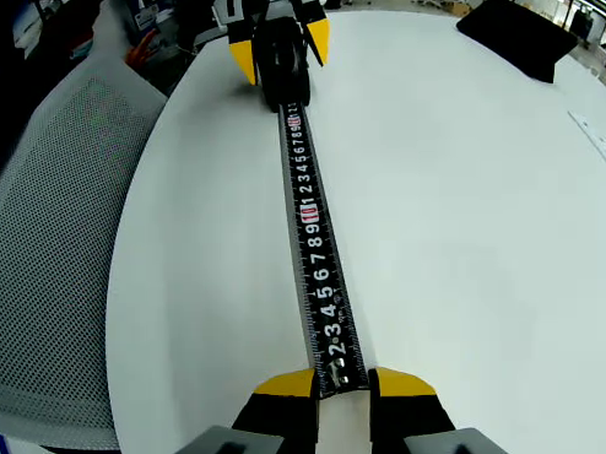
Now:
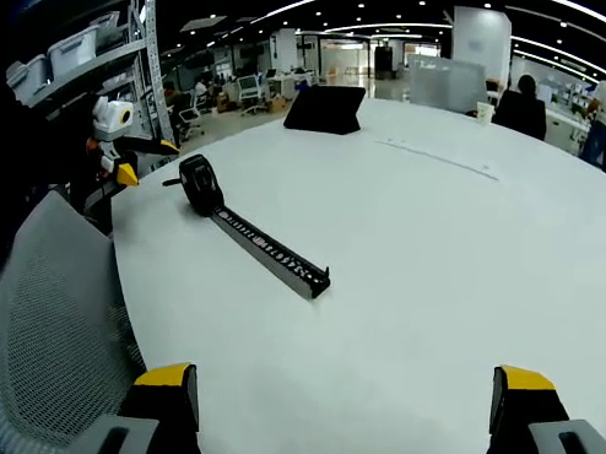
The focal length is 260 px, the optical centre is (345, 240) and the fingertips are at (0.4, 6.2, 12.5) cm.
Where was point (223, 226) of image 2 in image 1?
[281, 135]
